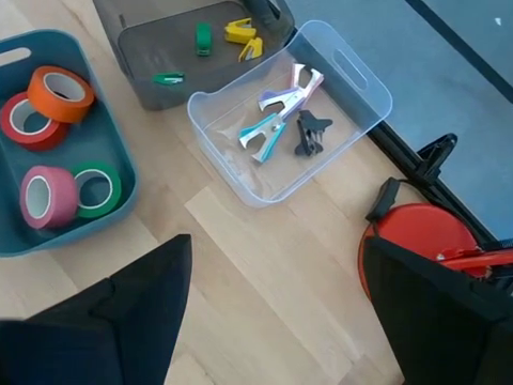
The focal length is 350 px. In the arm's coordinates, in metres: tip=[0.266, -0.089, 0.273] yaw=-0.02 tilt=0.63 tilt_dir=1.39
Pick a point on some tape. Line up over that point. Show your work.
Tape: at (59, 91)
Where the gripper would land: (227, 274)
Gap right in the image ~ -0.192 m
Gap up in the image ~ 0.191 m
Image right, in the arm's axes = (cos(yaw), sin(yaw)) = (cos(-0.02), sin(-0.02)) = (1.000, -0.020)
Image up, in the arm's axes = (-sin(yaw), cos(yaw)) = (0.020, 1.000)
Move = gap right * image right + gap up * image up = -0.192 * (1.000, -0.020) + 0.191 * (0.020, 1.000) = (-0.188, 0.195) m
Goal = tip + move = (0.266, -0.089) + (-0.188, 0.195) = (0.078, 0.106) m
Length of the move = sqrt((-0.188)**2 + 0.195**2) = 0.271 m
Lined up before the move (within 0.02 m)? 0.271 >= 0.02, so no
